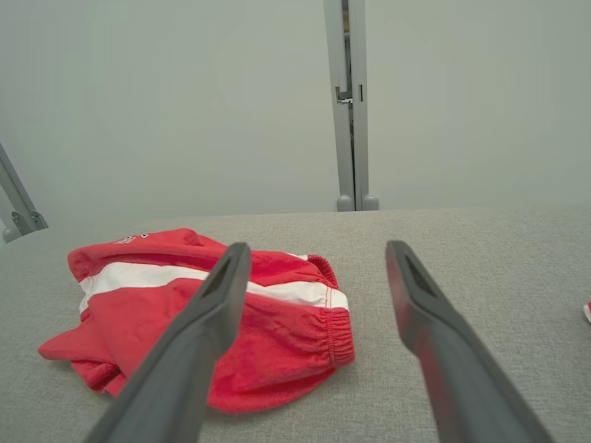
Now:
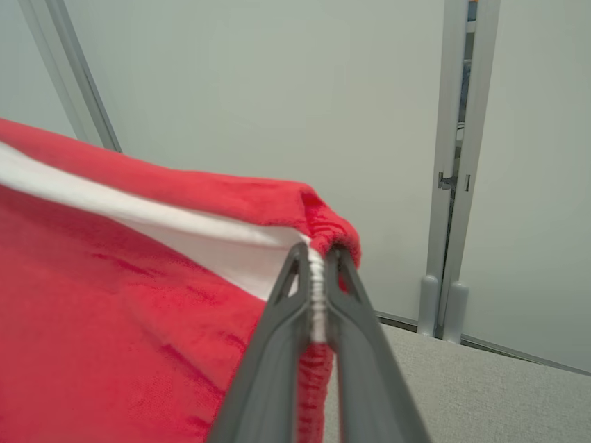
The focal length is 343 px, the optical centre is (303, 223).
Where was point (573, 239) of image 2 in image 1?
[450, 129]
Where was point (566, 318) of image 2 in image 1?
[459, 205]
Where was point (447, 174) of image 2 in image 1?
[343, 88]
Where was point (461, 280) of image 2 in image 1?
[371, 193]
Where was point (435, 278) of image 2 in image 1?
[348, 197]
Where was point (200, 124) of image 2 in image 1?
[92, 80]
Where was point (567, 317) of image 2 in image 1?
[459, 204]
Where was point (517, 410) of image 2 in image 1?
[432, 224]
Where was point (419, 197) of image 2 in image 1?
[322, 117]
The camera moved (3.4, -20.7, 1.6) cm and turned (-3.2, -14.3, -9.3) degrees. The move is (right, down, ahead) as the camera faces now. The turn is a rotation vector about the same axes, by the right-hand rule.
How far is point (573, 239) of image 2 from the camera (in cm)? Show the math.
Match in image 1: (450, 129)
Lens distortion: small
With the camera's turn undone = (450, 129) rotated by (3.2, 14.3, 9.3) degrees = (588, 128)
Shift in y = 128 - 239 = -111 px
Pixels from centre = 128 - 223 = -95 px
Depth = (focal length * move down - pixels from centre * move ahead) / shift = (343 * (-20.7) - (-95) * 1.6) / (-111) = (-7100.1 - (-152)) / (-111) = -6948.1 / (-111) = 62.6 cm
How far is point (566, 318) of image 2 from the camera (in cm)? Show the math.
Match in image 1: (459, 205)
Lens distortion: too large to triangulate
Estimated depth ≈ 70.3 cm
